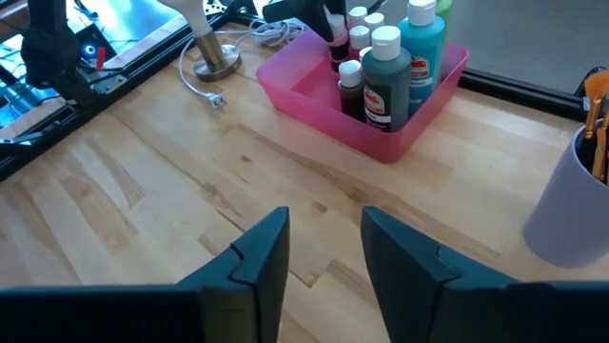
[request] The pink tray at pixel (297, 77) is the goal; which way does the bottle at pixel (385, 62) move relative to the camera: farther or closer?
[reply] farther
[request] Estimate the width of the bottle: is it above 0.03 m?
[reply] yes
